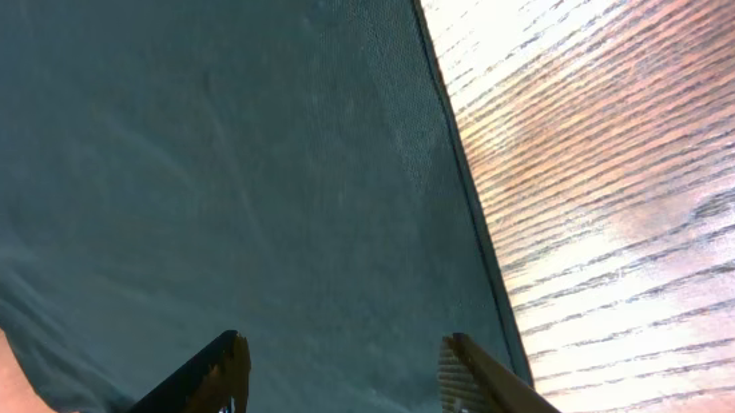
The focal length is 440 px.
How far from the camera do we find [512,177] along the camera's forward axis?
0.146 m

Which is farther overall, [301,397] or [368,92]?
[301,397]

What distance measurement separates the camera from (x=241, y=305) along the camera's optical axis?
25.4cm

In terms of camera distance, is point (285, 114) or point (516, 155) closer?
point (516, 155)

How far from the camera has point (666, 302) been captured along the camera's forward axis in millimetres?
143

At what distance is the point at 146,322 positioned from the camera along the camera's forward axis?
0.326 m

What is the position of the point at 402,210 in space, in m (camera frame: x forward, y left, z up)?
(0.172, -0.014, -0.001)

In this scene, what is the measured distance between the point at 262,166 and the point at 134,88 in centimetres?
8.4

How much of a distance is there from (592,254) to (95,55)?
245 millimetres

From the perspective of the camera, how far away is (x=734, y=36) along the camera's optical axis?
4.20 inches

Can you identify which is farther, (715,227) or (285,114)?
(285,114)

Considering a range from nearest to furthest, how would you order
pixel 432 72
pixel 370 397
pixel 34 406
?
1. pixel 432 72
2. pixel 370 397
3. pixel 34 406

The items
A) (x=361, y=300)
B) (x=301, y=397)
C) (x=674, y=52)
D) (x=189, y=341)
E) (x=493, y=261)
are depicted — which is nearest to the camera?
(x=674, y=52)

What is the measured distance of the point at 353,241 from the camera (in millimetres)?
191

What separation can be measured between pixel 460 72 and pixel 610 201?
0.198 ft

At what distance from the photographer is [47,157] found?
28.5 cm

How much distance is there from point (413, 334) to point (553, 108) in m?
0.117

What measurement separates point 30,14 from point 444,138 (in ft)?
0.786

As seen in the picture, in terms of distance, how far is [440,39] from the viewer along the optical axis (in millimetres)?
136

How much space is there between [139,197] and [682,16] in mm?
262

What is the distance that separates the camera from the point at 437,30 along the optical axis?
135 mm

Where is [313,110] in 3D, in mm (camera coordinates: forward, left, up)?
(169, 21, 38)

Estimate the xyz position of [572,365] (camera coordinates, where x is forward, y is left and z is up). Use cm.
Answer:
(16.9, -7.7, -6.0)
